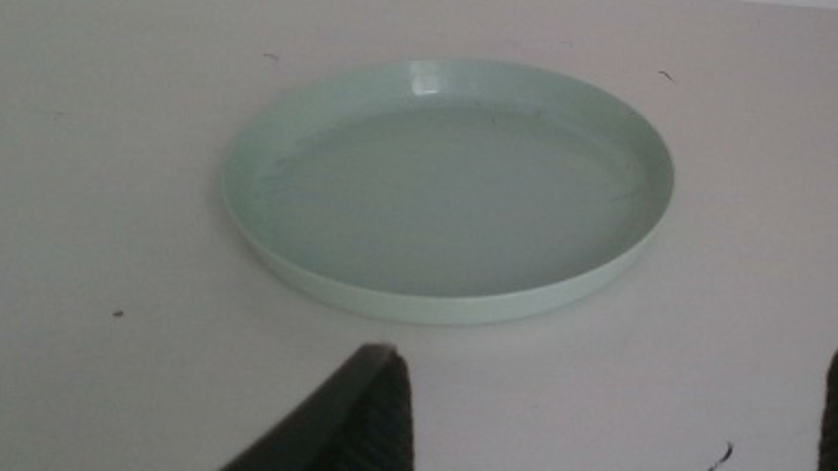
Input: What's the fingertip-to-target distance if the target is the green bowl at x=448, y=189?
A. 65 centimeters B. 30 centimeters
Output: B.
